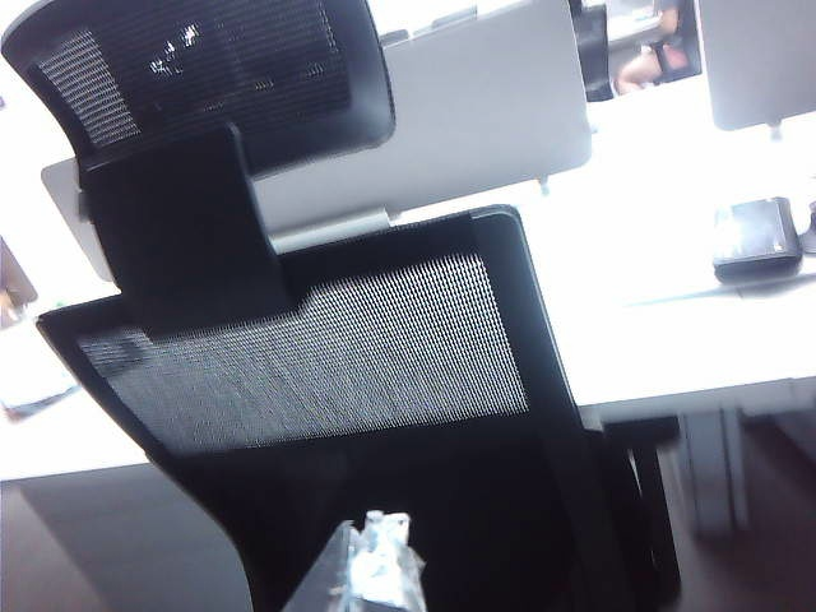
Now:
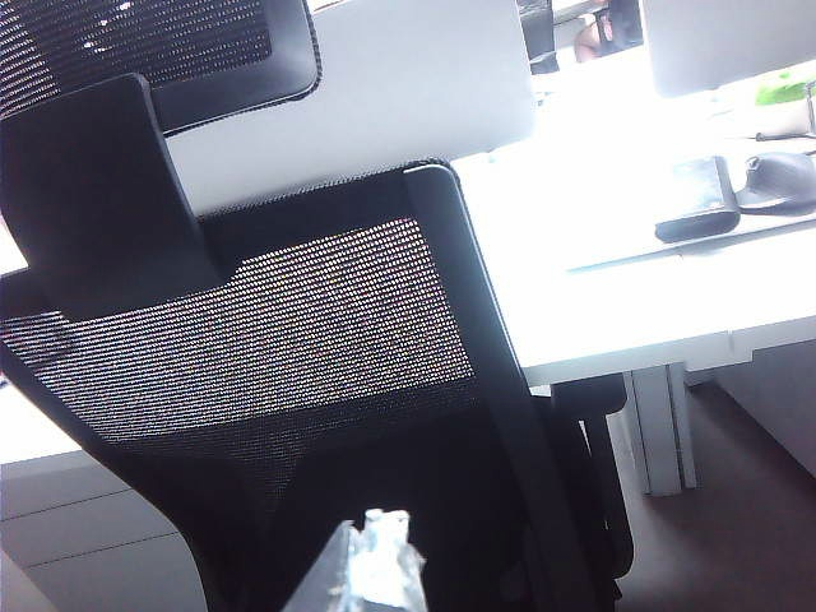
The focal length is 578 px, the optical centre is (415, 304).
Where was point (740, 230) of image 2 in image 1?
[803, 273]
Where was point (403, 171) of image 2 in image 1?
[471, 217]
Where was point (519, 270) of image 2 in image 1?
[572, 304]
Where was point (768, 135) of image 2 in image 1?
out of view
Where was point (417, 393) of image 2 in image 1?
[471, 423]
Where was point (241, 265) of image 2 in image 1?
[311, 295]
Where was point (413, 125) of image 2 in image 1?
[469, 153]
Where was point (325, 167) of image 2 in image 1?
[381, 192]
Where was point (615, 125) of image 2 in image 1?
[672, 158]
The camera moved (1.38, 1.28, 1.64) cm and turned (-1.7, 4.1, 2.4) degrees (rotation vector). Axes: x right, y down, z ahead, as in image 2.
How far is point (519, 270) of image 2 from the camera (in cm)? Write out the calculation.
Match in image 1: (572, 304)
Lens distortion: small
Corrected for the turn = (572, 304) rotated by (1.7, -4.1, -2.4) degrees = (528, 281)
Disparity in y = 281 - 270 = 11 px
Pixels from centre = 281 - 304 = -23 px
Depth = (focal length * move down - pixels from centre * move ahead) / disparity = (578 * 1.28 - (-23) * 1.64) / 11 = (739.84 - (-37.72)) / 11 = 777.56 / 11 = 70.7 cm
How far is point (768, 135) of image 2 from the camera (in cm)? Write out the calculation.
Match in image 1: out of view, so can't triangulate
Estimated depth: about 84.2 cm
